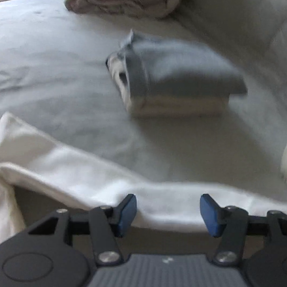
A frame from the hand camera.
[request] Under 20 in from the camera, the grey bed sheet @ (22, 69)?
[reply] yes
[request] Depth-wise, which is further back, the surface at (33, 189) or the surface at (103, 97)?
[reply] The farther one is the surface at (103, 97).
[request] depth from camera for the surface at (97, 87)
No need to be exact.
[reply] Roughly 13 in.
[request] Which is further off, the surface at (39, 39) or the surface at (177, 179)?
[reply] That would be the surface at (39, 39).
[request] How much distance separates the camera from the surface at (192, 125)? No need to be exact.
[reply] Looks like 12 in.
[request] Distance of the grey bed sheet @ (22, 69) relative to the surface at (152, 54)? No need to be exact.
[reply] 10 in
